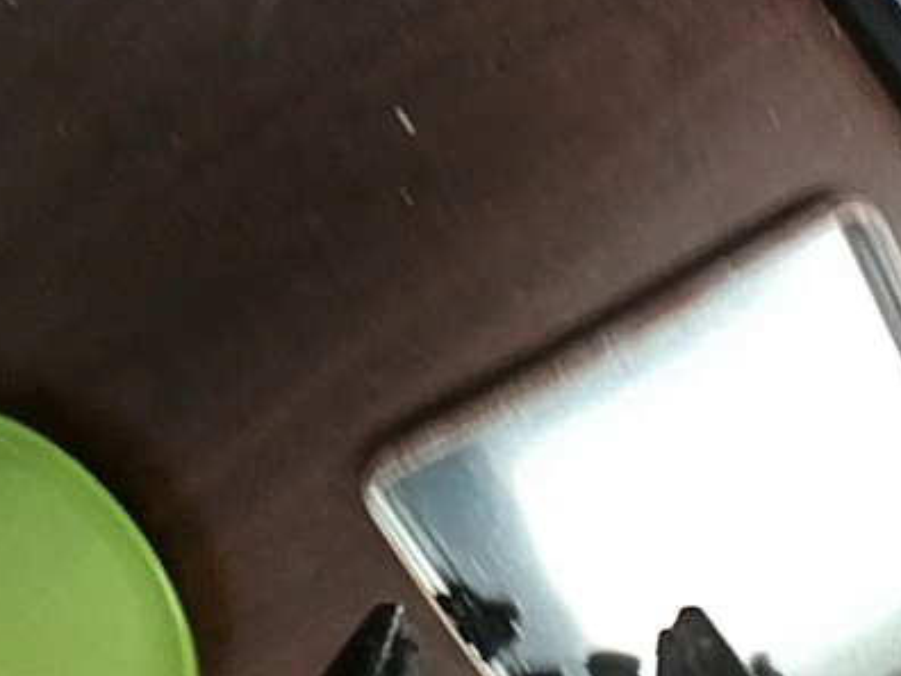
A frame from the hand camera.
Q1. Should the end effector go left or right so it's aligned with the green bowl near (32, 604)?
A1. left

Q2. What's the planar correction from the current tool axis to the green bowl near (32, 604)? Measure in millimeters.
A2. left: 182 mm / down: 121 mm

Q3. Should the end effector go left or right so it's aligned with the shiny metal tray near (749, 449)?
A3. right

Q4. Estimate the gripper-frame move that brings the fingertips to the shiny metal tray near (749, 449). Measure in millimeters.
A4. right: 63 mm / down: 57 mm / forward: 109 mm

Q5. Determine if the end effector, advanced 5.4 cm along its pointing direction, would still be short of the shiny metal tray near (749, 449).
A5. yes

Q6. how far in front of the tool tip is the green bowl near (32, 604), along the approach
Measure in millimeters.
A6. about 79 mm

